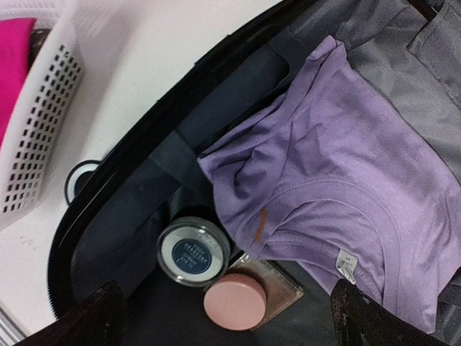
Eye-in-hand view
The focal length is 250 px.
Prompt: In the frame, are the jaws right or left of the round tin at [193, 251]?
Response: right

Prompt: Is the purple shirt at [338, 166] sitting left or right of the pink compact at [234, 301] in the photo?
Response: right

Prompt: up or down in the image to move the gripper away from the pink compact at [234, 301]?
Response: up

